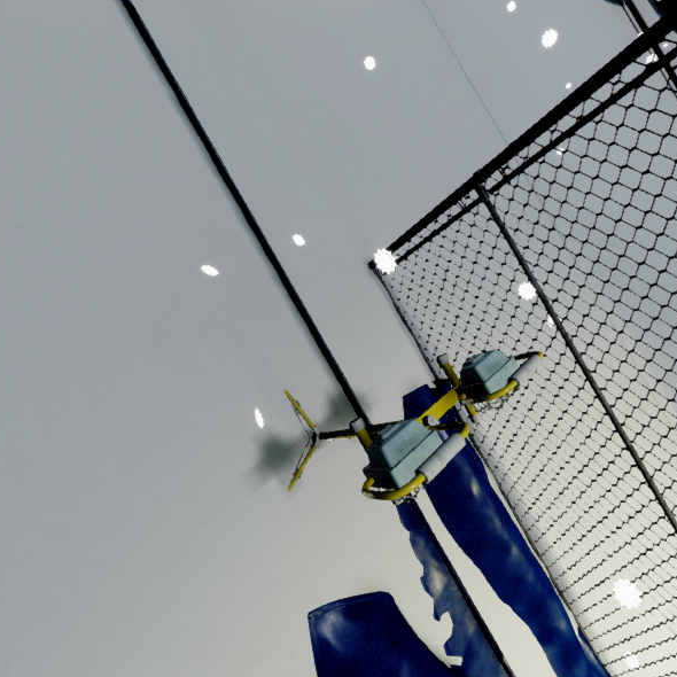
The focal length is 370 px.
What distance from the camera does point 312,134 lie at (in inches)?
159

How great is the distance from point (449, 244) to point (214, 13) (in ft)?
11.8

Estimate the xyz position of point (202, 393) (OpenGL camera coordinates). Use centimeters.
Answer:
(-106, -42, -285)

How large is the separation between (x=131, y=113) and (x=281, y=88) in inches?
63.3

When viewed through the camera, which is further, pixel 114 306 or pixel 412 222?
pixel 412 222

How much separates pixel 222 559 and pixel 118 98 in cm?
389

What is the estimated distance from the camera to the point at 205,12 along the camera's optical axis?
3797mm

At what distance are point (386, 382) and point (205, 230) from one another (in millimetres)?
2167

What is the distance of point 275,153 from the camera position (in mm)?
3702

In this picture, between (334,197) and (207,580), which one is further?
(334,197)

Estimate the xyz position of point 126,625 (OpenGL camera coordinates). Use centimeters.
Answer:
(-130, -177, -225)

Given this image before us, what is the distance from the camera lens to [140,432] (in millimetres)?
2569

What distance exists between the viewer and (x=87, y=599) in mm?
2195

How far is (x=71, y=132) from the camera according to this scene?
2937 millimetres

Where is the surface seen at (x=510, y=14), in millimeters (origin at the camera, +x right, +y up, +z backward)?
(4056, 7660, -8707)

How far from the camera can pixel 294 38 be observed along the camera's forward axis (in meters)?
4.35

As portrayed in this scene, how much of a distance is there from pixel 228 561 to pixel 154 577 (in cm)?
48

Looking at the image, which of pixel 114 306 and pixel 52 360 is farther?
pixel 114 306

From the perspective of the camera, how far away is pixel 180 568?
2464 millimetres

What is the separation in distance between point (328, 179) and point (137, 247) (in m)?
2.06

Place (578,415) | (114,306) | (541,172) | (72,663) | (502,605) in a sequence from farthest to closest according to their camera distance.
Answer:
(541,172)
(578,415)
(502,605)
(114,306)
(72,663)

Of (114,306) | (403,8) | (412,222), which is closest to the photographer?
(114,306)

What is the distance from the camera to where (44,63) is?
2996mm
